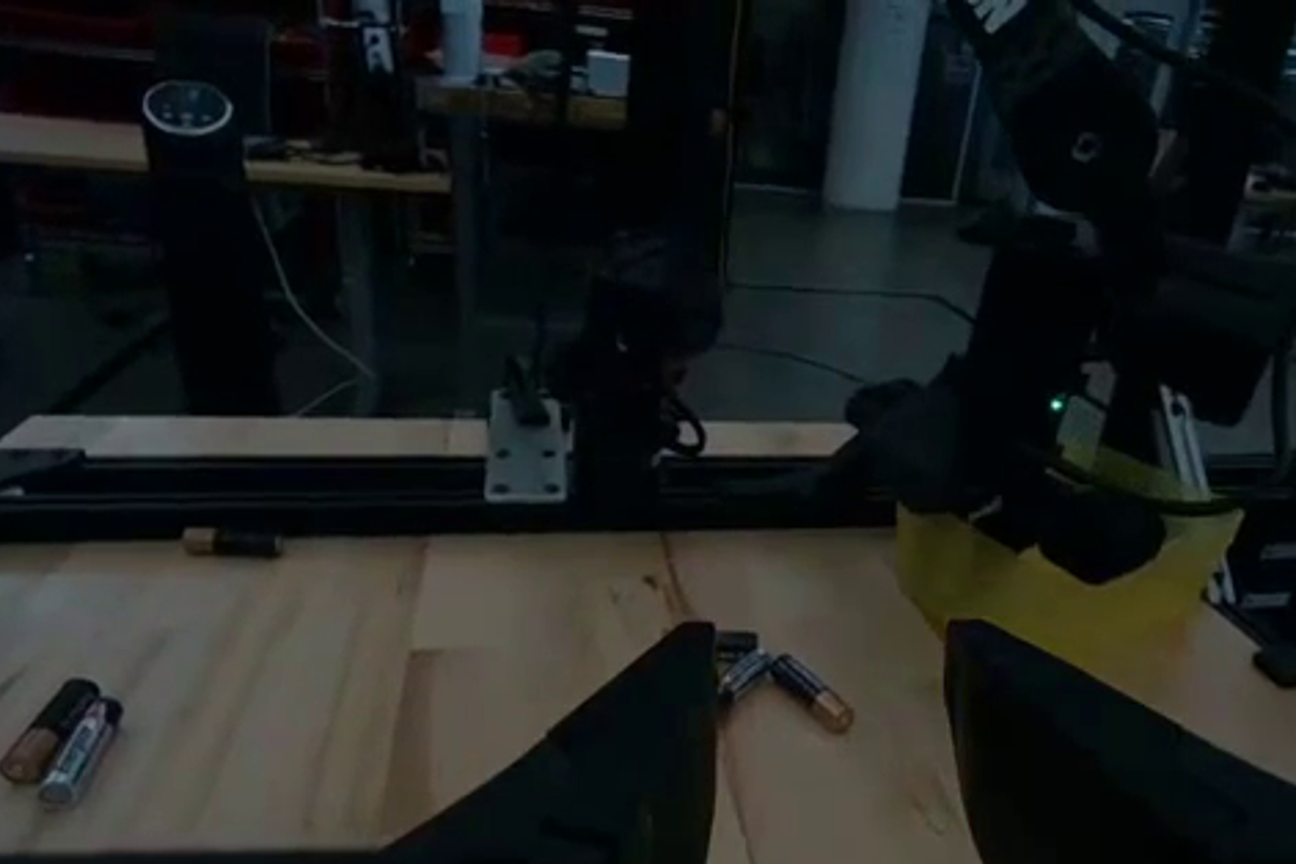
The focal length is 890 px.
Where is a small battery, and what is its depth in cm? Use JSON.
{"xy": [72, 771], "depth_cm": 33.3}
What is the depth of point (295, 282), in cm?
289.6
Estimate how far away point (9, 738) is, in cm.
35.7
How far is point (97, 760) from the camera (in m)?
0.348
